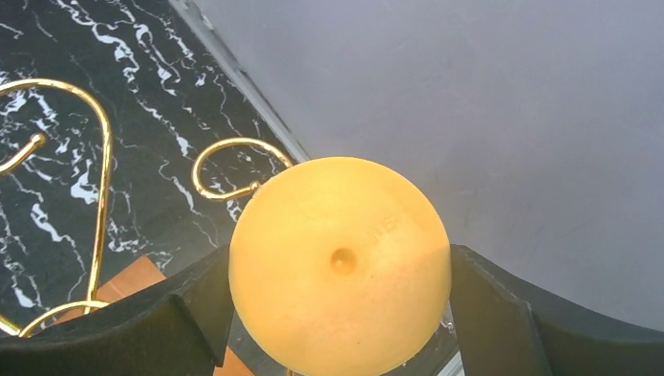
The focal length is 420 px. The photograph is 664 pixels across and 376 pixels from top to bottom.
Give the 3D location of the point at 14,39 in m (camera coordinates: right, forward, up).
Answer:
(-0.403, 0.545, 0.188)

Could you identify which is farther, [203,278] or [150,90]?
[150,90]

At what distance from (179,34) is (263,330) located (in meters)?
0.58

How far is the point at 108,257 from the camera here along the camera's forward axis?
0.48 m

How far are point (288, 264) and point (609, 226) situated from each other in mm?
252

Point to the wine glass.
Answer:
[340,268]

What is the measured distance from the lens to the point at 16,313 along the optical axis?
441mm

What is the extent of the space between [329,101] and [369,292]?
378mm

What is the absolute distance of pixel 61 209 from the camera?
48.8 cm

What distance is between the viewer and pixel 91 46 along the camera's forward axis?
1.863 ft

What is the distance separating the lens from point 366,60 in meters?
0.39

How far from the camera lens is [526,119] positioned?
27.8 cm

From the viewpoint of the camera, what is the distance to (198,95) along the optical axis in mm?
582

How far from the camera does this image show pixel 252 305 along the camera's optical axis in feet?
0.43

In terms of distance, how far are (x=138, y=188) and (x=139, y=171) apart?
2.2 cm

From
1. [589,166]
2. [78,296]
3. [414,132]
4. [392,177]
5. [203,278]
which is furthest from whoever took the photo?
[78,296]

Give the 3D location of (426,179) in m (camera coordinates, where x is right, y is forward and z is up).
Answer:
(0.096, 0.416, 0.009)

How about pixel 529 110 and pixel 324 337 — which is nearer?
pixel 324 337
